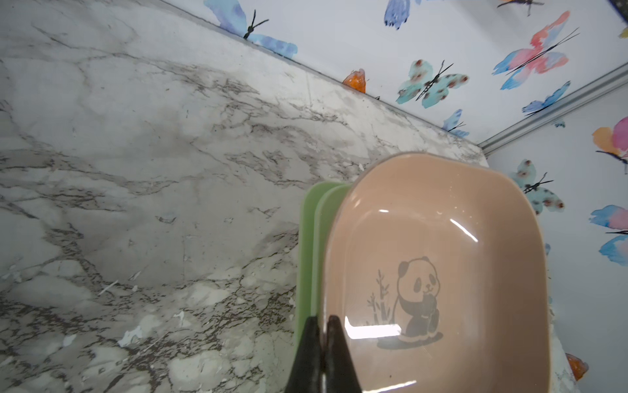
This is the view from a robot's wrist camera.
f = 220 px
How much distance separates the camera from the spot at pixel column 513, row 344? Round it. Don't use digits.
Six inches.
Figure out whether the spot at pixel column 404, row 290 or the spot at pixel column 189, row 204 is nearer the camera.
The spot at pixel column 404, row 290.
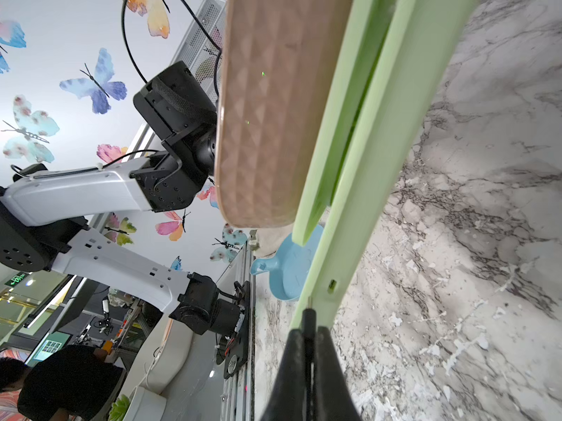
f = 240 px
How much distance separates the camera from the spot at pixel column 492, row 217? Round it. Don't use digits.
Eight inches.
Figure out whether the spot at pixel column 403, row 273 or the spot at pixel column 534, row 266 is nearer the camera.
The spot at pixel column 534, row 266.
